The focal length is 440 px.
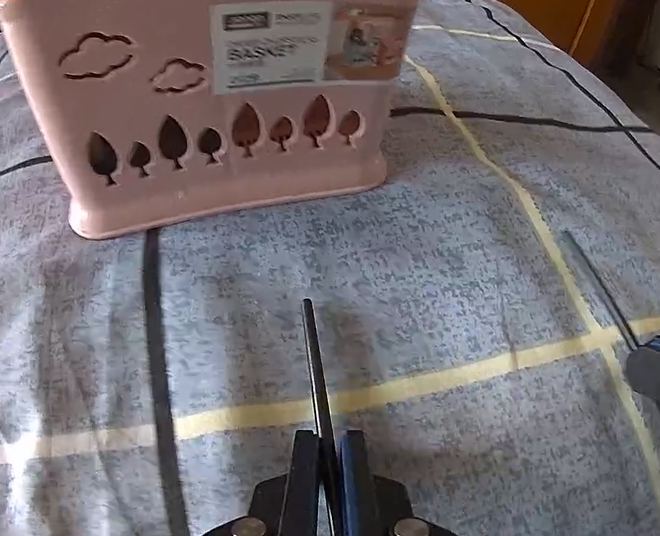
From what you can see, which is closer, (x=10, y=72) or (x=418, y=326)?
(x=418, y=326)

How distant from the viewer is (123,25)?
109mm

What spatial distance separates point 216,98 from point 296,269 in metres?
0.070

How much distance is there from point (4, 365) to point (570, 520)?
0.207 m

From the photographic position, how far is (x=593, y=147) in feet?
0.820

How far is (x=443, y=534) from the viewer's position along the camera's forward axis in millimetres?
70

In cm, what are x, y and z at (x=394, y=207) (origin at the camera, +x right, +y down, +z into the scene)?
(2.8, -2.6, 18.7)

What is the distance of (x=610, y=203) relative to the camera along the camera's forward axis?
212mm

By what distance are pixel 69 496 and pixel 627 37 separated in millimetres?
3426

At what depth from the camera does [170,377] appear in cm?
13.1

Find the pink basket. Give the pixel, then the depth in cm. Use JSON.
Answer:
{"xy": [224, 139], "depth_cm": 15.9}

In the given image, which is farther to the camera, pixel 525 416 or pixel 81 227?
pixel 81 227

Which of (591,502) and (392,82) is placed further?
(392,82)

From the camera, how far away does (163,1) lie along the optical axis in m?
0.107

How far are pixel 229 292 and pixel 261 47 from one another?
0.283ft

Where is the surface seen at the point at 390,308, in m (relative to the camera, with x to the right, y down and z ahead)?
(0.022, 0.014, 0.156)

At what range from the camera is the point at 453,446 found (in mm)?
126

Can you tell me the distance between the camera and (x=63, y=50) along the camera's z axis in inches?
4.21

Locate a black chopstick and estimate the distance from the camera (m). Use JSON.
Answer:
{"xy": [315, 360], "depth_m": 0.138}
